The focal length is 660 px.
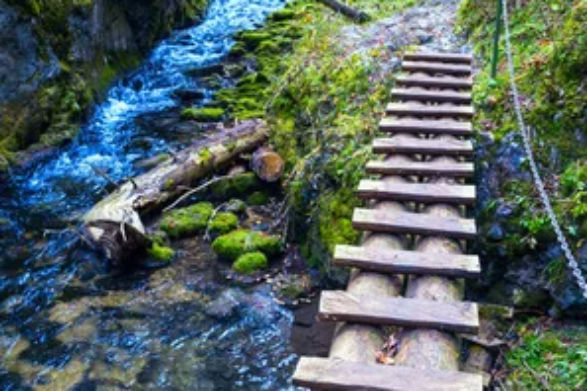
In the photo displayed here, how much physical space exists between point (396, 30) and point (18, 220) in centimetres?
674

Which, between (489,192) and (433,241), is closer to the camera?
(433,241)

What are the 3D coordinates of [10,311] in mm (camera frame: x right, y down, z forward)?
(-3189, 1311, 7029)

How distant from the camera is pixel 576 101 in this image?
6.14m

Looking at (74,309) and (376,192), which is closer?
(376,192)

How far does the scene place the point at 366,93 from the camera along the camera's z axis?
28.6 ft

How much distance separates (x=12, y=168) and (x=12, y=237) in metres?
1.98

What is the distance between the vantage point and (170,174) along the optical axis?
948 centimetres

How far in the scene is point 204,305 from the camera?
293 inches

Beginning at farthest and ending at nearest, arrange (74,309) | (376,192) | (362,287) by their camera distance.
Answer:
1. (74,309)
2. (376,192)
3. (362,287)

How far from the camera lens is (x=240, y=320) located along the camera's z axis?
717 centimetres

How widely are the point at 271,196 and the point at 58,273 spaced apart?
128 inches

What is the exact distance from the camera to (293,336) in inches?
272

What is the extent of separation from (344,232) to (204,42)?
11.8 metres

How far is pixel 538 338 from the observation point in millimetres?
5489

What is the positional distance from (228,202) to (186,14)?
10695 millimetres

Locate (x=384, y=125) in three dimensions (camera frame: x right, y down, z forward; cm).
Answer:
(92, -74, 724)

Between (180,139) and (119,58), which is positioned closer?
(180,139)

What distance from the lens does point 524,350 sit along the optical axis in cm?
542

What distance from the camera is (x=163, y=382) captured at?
6218mm

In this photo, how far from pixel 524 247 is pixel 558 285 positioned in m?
0.43

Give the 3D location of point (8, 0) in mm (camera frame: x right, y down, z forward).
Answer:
(-4675, -3221, 10275)

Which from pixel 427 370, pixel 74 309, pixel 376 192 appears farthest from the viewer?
pixel 74 309
